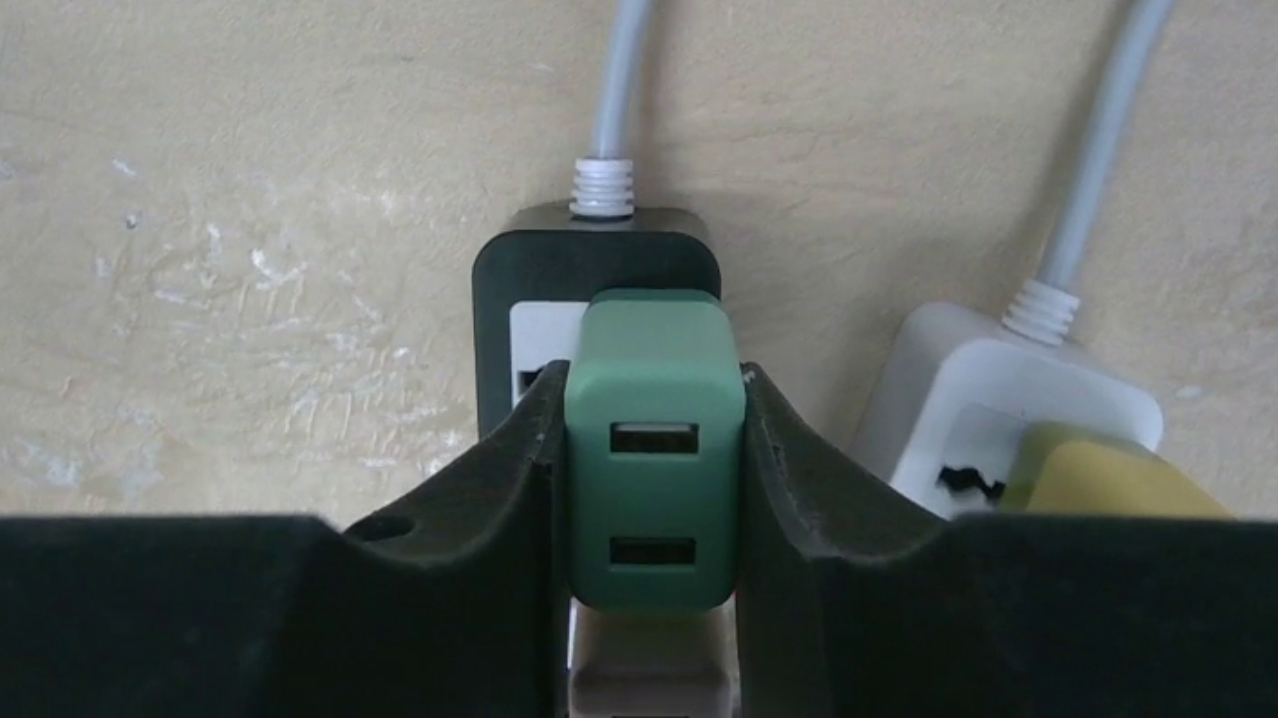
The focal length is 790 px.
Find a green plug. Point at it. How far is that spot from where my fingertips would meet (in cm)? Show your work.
Where the fingertips would meet: pixel (656, 377), depth ≈ 15.0 cm
Green plug: pixel (653, 382), depth ≈ 11.1 cm
Ahead = object depth − fingertip depth = 11.1 − 15.0 = -3.9 cm
Right of the fingertips ≈ 0.0 cm
Down from the fingertips ≈ -0.3 cm
Total distance = √(ahead² + right² + down²) = √((-3.9)² + 0.0² + (-0.3)²) = 3.9 cm
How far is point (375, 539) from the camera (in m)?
0.071
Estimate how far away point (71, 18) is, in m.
0.178
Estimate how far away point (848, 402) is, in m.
0.193
